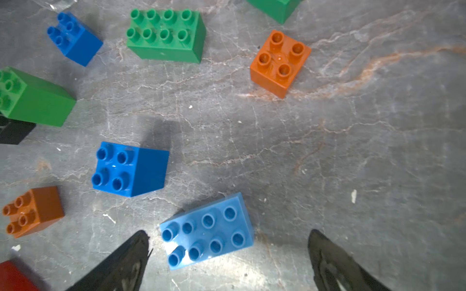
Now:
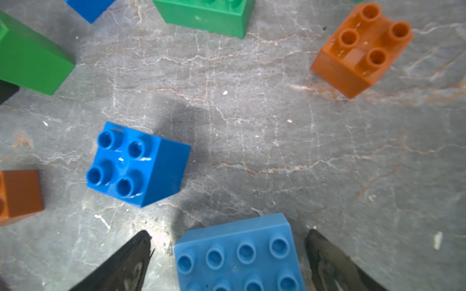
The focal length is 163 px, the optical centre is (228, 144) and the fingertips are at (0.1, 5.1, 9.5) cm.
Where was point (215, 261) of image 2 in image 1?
[188, 230]
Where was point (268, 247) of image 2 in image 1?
[222, 215]
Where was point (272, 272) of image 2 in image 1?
[227, 232]
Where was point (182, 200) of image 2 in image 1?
[167, 193]
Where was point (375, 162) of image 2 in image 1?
[304, 144]
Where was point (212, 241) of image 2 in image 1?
[185, 217]
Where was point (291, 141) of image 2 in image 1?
[242, 137]
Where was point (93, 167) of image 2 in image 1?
[95, 173]
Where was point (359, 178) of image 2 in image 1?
[294, 157]
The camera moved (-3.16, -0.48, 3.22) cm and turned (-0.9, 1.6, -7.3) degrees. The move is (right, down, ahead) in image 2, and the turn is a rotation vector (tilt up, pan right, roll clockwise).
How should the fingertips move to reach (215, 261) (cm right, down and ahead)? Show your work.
In image 1: (188, 230)
Lens distortion: small
Without the rotation = (188, 230) rotated by (0.9, -1.6, 7.3) degrees = (173, 221)
Parallax in x = 173 - 215 = -42 px
Pixels from centre = 173 - 228 = -55 px
Depth = (focal length * move right - pixels from centre * move ahead) / parallax = (163 * (-3.16) - (-55) * 3.22) / (-42) = (-515.08 - (-177.1)) / (-42) = -337.98 / (-42) = 8.0 cm
Right of the camera ~ -0.6 cm
Down from the camera ~ 5.4 cm
Offset = (right, down, depth) - fingertips = (-0.6, 5.4, 8.0) - (0.1, 5.1, 9.5) = (-0.7, 0.3, -1.5) cm
Between the fingers? yes
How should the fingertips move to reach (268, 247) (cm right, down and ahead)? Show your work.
In image 1: (222, 215)
Lens distortion: small
Without the rotation = (222, 215) rotated by (0.9, -1.6, 7.3) degrees = (209, 211)
Parallax in x = 209 - 268 = -59 px
Pixels from centre = 209 - 228 = -19 px
Depth = (focal length * move right - pixels from centre * move ahead) / parallax = (163 * (-3.16) - (-19) * 3.22) / (-59) = (-515.08 - (-61.18)) / (-59) = -453.9 / (-59) = 7.7 cm
Right of the camera ~ 1.9 cm
Down from the camera ~ 4.5 cm
Offset = (right, down, depth) - fingertips = (1.9, 4.5, 7.7) - (0.1, 5.1, 9.5) = (1.8, -0.6, -1.8) cm
Between the fingers? maybe
